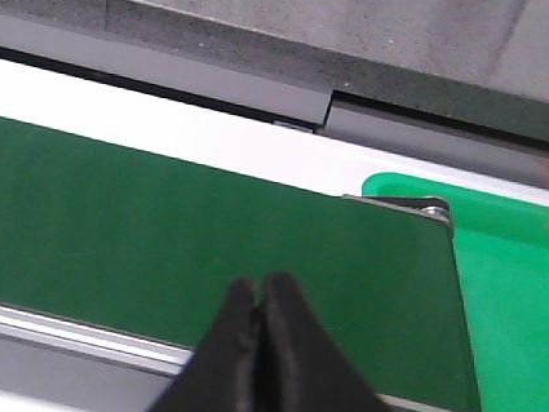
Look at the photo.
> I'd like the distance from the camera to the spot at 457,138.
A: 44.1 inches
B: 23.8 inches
B
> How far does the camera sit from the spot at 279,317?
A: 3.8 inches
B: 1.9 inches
A
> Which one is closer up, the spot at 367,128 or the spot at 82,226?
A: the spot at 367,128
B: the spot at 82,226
B
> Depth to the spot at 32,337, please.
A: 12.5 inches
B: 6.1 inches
A
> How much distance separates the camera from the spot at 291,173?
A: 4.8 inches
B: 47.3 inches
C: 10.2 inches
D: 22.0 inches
D
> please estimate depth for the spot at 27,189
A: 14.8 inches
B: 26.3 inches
A
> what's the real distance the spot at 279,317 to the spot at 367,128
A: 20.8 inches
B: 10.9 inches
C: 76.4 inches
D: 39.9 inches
A
